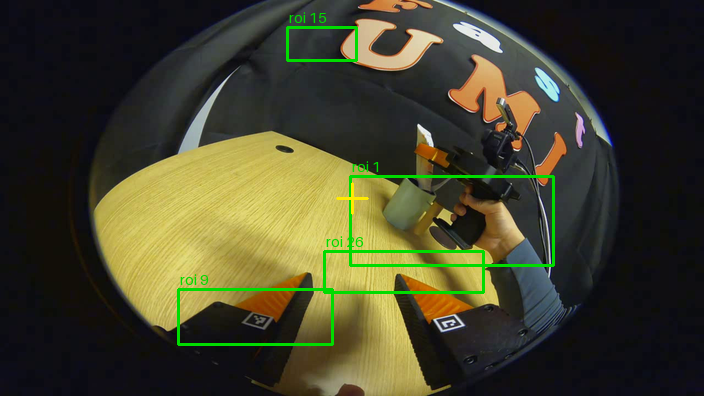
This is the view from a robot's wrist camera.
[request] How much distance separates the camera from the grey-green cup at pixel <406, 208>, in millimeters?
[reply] 337 mm
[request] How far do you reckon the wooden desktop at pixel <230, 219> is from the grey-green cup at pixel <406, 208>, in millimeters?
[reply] 303 mm
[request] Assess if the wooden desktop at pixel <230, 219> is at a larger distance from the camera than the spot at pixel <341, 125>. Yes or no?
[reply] no
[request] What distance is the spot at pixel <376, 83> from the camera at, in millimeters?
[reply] 452 mm
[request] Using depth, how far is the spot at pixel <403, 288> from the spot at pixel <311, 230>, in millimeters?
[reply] 161 mm
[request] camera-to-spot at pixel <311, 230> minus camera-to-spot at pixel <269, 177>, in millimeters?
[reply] -68 mm
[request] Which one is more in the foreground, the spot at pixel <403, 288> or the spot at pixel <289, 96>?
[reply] the spot at pixel <403, 288>
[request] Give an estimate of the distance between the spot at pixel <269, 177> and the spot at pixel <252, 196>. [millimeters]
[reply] 80 mm
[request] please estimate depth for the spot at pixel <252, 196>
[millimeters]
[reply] 245 mm
